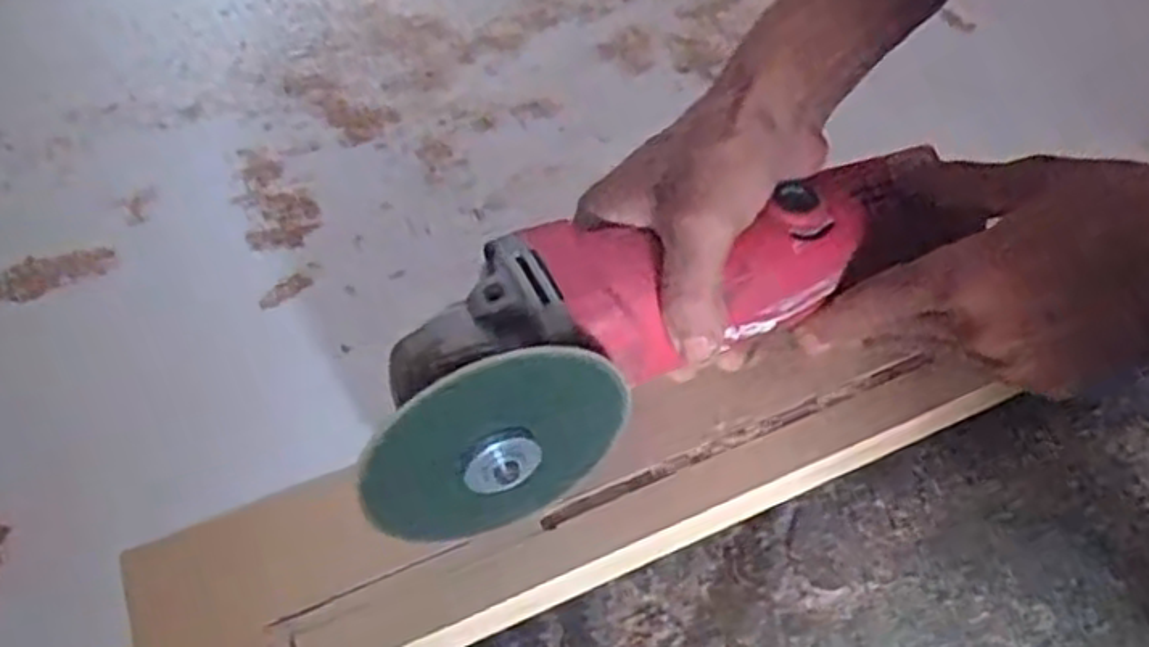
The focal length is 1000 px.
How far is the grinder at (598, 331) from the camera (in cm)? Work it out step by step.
Edges: (375, 526), (885, 157)
Actual size ≈ 24.7 cm
Size in the image = √((885 - 375)² + (526 - 157)²) = 629 px
Distance = focal length × actual size / size in the image = 1000 × 24.7 / 629 = 39.3 cm
